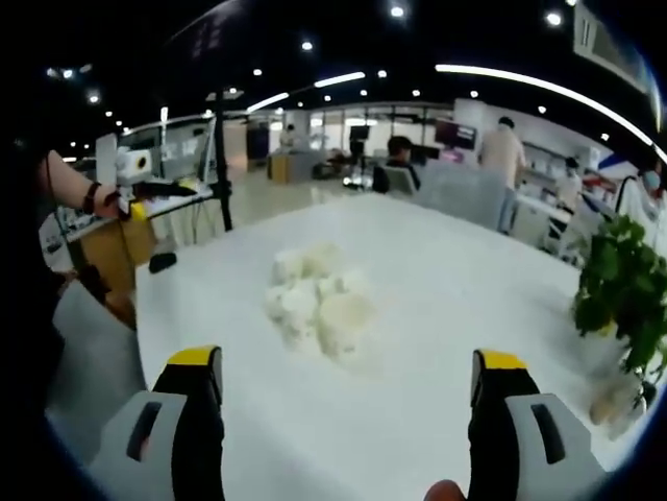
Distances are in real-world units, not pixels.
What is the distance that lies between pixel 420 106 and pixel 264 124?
425.7cm

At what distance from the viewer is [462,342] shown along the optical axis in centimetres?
32.5

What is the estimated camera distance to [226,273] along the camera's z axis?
47.7 centimetres

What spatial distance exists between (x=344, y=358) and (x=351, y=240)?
1.358 ft

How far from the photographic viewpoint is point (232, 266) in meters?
0.507

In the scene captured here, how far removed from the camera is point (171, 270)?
46.4 centimetres

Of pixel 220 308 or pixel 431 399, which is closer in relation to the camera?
pixel 431 399

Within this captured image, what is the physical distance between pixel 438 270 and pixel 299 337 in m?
0.393

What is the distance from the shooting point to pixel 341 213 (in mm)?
893

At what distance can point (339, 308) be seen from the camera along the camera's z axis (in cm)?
29.3

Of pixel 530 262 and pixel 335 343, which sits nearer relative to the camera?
pixel 335 343

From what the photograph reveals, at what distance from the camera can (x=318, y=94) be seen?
200.08 inches

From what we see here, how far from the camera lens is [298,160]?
489.6 centimetres

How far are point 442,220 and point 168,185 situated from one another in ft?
3.218

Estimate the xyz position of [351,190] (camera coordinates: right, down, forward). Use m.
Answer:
(0.152, -1.415, 4.802)

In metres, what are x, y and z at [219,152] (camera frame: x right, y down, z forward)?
(-0.466, -0.375, 0.664)

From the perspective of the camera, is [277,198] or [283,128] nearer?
[277,198]

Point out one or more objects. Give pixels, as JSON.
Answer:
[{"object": "cups", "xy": [318, 297]}, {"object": "plant", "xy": [625, 283]}]
